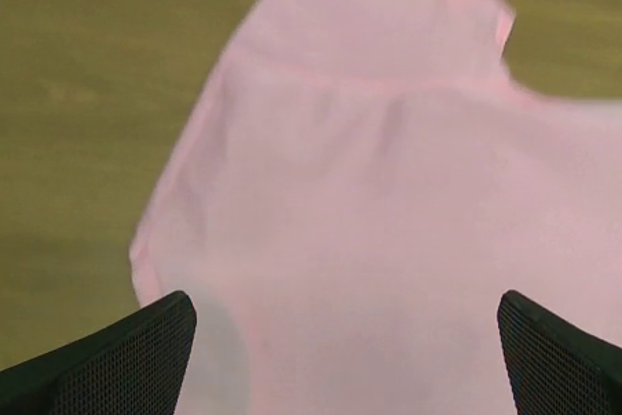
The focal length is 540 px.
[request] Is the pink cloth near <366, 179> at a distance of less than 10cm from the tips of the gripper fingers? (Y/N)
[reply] N
